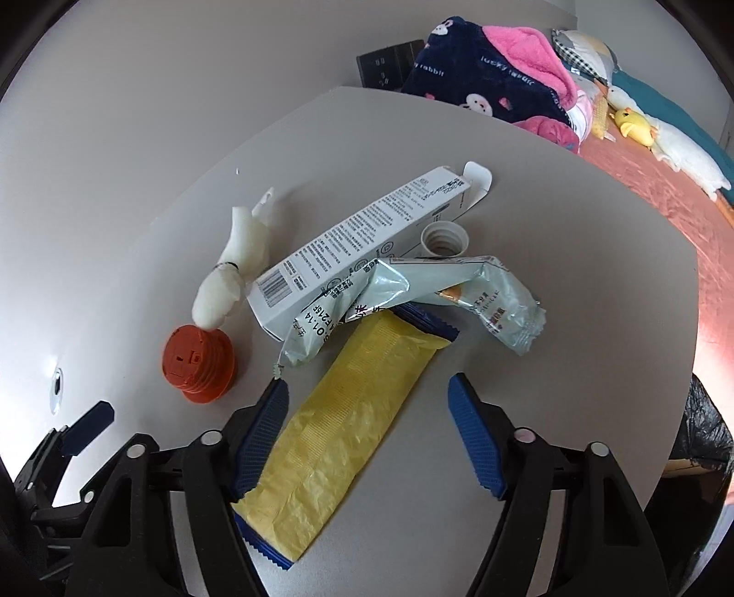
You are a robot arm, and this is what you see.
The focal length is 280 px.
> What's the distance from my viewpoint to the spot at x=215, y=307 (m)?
0.126 m
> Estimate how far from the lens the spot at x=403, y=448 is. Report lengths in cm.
11.8 cm
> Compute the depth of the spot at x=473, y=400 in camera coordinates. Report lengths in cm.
9.3 cm
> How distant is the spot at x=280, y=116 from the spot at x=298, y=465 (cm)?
38.3 cm
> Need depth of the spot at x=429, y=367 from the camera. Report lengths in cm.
13.3 cm
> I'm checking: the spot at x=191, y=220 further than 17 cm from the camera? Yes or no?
yes
